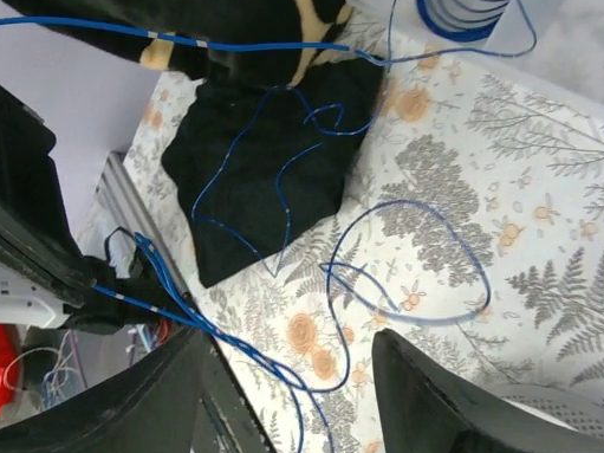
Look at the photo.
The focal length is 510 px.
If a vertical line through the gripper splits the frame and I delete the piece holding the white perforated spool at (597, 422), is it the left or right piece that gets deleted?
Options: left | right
right
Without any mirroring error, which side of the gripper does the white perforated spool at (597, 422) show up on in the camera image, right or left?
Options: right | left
right
